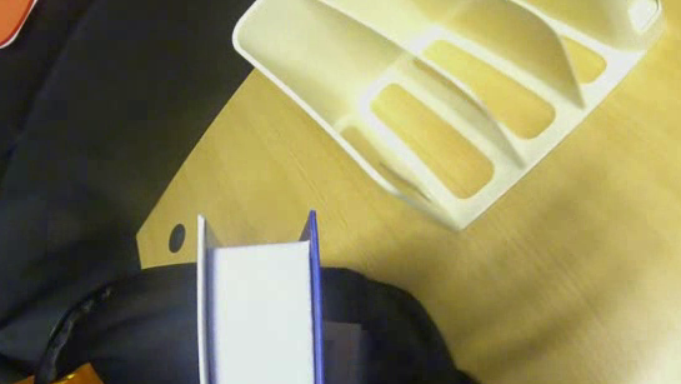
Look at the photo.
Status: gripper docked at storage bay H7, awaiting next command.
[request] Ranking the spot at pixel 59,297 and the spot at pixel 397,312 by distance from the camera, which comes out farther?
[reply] the spot at pixel 59,297
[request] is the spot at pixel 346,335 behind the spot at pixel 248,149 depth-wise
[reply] no
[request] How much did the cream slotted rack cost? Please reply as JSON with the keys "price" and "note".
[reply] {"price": null, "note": "The photo can't show what the rack cost."}
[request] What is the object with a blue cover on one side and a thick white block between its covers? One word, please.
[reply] Book
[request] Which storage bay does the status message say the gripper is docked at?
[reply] The gripper is docked at storage bay H7.
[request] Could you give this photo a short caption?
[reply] Cream rack on a wooden surface
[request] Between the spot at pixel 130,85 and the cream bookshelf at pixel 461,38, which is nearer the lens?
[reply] the cream bookshelf at pixel 461,38
